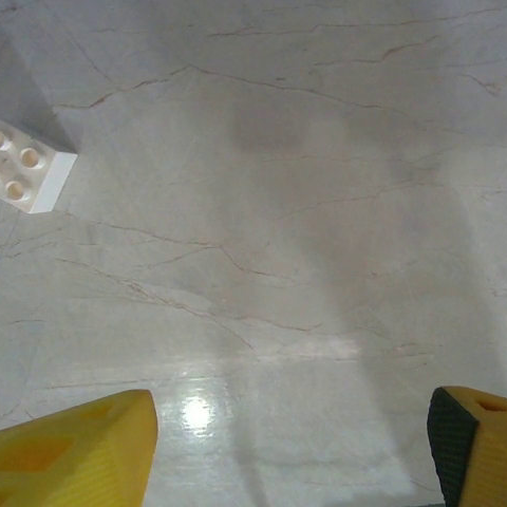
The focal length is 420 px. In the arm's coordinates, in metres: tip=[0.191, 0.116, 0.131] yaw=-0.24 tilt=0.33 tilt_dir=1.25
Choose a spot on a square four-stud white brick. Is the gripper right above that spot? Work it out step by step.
Square four-stud white brick: pixel (19, 165)
Spot straight below the gripper: (285, 293)
Offset right in the image ≈ -0.116 m
Offset up in the image ≈ 0.064 m
Image right, in the arm's axes = (cos(yaw), sin(yaw)) = (cos(-0.24), sin(-0.24)) = (0.971, -0.238)
Image up, in the arm's axes = (-sin(yaw), cos(yaw)) = (0.238, 0.971)
Move = offset right * image right + offset up * image up = -0.116 * (0.971, -0.238) + 0.064 * (0.238, 0.971) = (-0.097, 0.090) m
Goal = tip + move = (0.191, 0.116) + (-0.097, 0.090) = (0.094, 0.206) m
Length of the move = sqrt((-0.097)^2 + 0.090^2) = 0.132 m
Lined up (within 0.02 m)? 0.132 >= 0.02, so no
